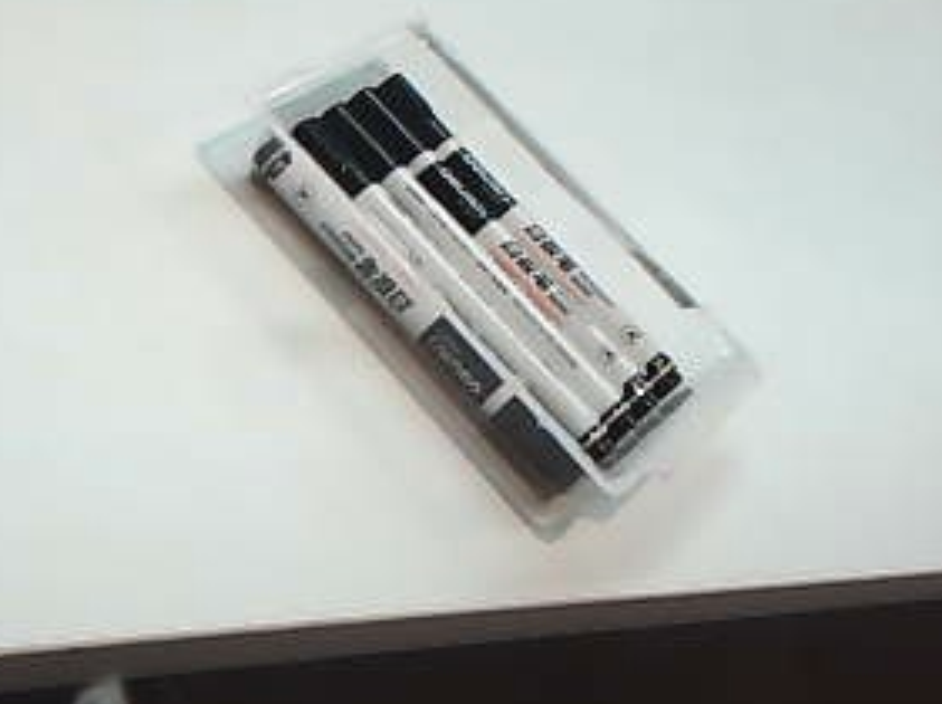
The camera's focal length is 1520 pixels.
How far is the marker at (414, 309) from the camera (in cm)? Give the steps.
Actual span ≈ 14.1 cm
Edges: (268, 143), (569, 485)
Apparent span = √((569 − 268)² + (485 − 143)²) = 456 px
Distance from the camera = focal length × actual span ÷ apparent span = 1520 × 14.1 ÷ 456 = 47.0 cm
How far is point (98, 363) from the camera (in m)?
0.42
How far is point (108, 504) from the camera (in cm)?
39.4
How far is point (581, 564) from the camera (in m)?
0.45
